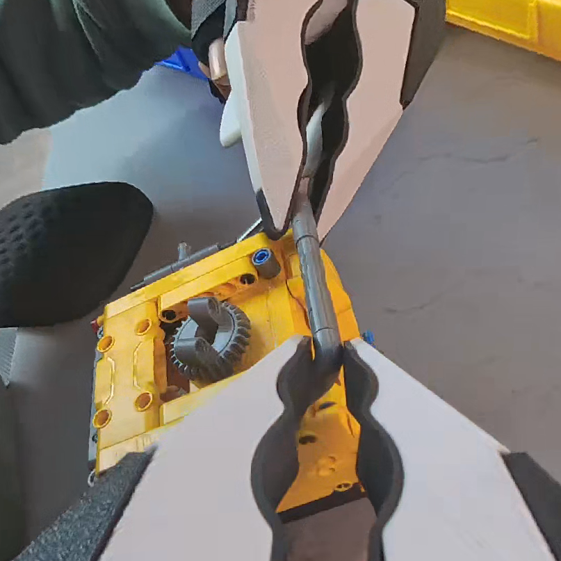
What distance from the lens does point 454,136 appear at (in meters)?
0.360

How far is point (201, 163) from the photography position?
1.538 feet

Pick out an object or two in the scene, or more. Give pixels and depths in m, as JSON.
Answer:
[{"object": "grey bent rod", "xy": [315, 293], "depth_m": 0.161}]

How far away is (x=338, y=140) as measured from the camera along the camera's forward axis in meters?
0.205

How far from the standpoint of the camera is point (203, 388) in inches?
6.96

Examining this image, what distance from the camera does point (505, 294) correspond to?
0.271 m

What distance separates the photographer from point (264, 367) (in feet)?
0.387

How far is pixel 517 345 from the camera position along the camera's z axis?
0.249m
